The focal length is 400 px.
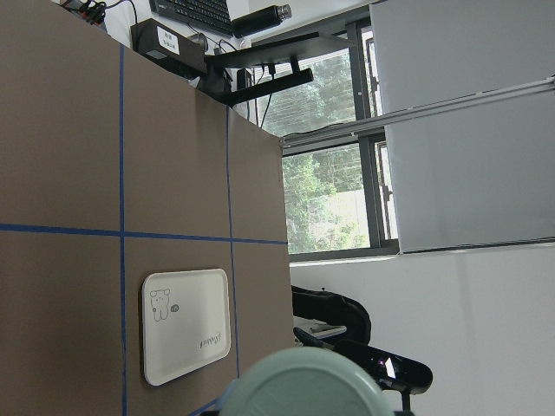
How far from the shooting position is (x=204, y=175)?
1021mm

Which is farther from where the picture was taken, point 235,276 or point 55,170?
point 235,276

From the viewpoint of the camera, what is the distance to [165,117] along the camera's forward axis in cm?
92.1

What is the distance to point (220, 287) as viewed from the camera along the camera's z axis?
1021mm

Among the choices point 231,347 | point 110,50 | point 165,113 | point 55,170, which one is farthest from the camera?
point 231,347

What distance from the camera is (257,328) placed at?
3.787 ft

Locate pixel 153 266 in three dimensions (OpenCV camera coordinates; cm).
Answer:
(-25.6, 11.7, 82.9)

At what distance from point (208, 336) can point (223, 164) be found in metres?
0.45

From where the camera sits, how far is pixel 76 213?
0.69 m

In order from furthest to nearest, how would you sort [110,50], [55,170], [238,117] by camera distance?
[238,117], [110,50], [55,170]

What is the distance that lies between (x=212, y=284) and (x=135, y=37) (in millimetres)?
623

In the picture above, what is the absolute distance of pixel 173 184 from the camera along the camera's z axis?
36.11 inches

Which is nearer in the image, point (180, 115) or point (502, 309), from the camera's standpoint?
point (180, 115)

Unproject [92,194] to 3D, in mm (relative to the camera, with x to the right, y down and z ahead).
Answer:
(-333, -27, 724)

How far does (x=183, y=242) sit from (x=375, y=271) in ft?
4.42

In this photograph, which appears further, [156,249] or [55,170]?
[156,249]

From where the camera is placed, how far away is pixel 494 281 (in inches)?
71.88

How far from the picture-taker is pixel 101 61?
0.78m

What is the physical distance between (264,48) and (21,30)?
51.7 centimetres

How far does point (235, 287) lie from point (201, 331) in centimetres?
16.5

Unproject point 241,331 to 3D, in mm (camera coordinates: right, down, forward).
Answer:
(-96, 327, 1079)

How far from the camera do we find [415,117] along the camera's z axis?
1532 mm

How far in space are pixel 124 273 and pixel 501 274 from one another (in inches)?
66.32
